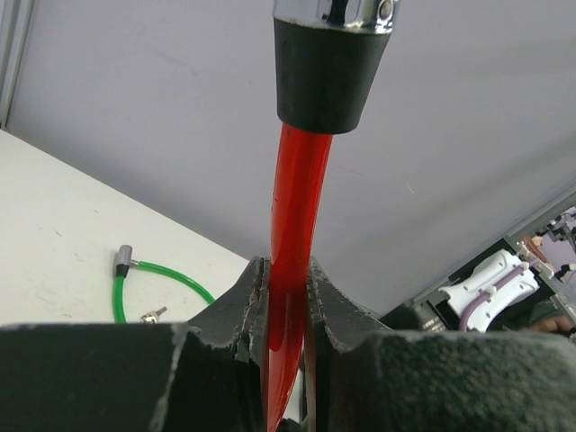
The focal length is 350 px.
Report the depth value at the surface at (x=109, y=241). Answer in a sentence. The image puts the surface at (x=109, y=241) at a depth of 628 millimetres.
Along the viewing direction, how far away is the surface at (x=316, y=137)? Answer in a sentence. The camera is separated from the surface at (x=316, y=137) by 81 millimetres.
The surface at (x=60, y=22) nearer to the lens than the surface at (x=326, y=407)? No.
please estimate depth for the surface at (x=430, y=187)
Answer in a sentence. The surface at (x=430, y=187) lies at roughly 751 millimetres from the camera.
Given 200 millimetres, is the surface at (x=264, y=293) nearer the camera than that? Yes.
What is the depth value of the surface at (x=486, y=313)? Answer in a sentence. The distance between the lens and the surface at (x=486, y=313) is 380 millimetres.
